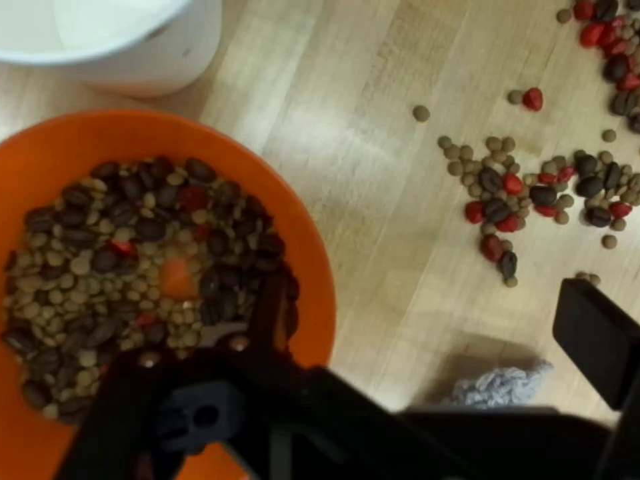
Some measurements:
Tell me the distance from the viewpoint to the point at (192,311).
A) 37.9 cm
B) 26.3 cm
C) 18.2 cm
C)

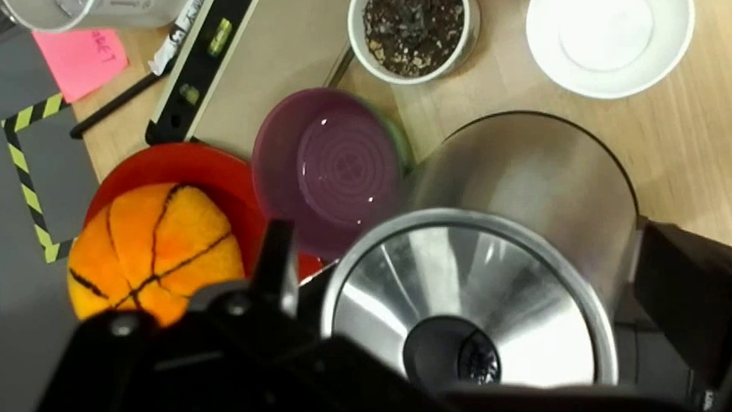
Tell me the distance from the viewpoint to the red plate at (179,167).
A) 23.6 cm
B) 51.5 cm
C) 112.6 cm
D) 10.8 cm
B)

